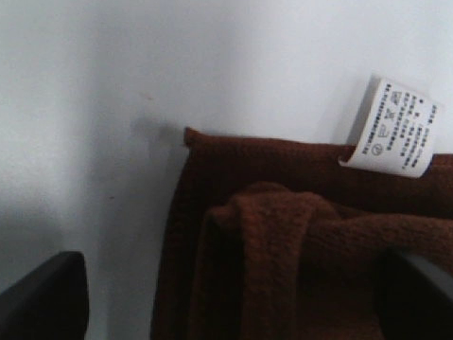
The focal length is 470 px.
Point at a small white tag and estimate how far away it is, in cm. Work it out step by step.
Position in the image: (396, 143)
Edge pixels: (379, 172), (418, 93)
Apparent size = √((418 - 379)² + (172 - 93)²) = 88 px
Real size ≈ 3.0 cm
Depth = focal length × real size / apparent size = 470 × 3.0 / 88 = 16.0 cm
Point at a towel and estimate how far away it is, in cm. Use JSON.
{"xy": [266, 323], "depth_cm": 10.1}
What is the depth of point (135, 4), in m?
0.135
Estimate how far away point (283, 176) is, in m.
0.149
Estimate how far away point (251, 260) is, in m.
0.104
